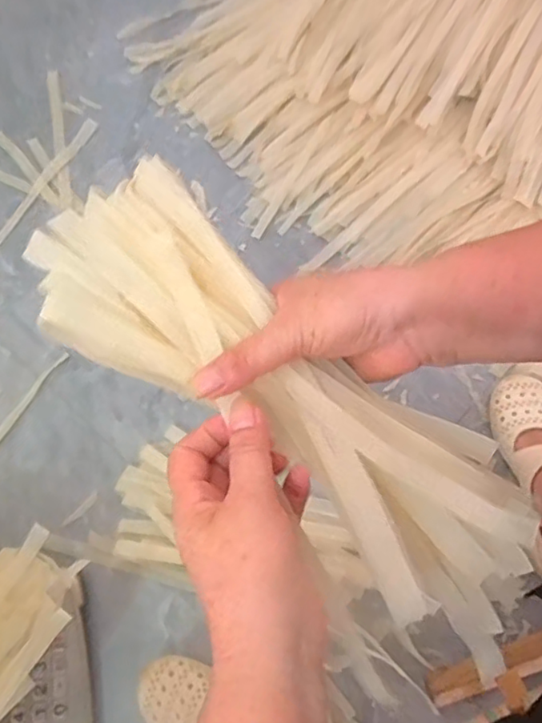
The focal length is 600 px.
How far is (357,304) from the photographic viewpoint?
303 mm

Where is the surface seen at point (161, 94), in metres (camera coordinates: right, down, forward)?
(-0.180, -0.437, 1.028)

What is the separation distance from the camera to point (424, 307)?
29.9 cm

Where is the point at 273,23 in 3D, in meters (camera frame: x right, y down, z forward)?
(0.005, -0.544, 1.010)

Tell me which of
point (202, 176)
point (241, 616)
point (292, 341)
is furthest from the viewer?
point (202, 176)

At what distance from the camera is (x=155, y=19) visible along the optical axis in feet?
3.556

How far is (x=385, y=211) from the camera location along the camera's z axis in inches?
34.42

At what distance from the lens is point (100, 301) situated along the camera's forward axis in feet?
1.120

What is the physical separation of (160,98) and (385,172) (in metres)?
0.405

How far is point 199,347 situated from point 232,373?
0.108 ft

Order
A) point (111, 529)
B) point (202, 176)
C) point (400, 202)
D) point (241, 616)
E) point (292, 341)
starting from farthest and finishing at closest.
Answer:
point (202, 176) > point (400, 202) > point (111, 529) > point (292, 341) > point (241, 616)

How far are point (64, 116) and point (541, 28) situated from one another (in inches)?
28.79

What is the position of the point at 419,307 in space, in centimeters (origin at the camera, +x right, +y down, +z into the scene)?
(7.4, -2.6, 30.0)

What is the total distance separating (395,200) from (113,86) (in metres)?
0.519

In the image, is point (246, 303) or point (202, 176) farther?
point (202, 176)

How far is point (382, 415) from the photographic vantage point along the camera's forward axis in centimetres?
32.8

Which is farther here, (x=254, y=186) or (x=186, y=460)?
(x=254, y=186)

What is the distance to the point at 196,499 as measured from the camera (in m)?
0.298

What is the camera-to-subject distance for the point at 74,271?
34.0 cm

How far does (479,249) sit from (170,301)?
16.5cm

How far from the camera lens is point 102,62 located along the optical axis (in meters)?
1.058

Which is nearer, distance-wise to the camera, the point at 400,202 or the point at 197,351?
the point at 197,351

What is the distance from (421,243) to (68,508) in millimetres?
591
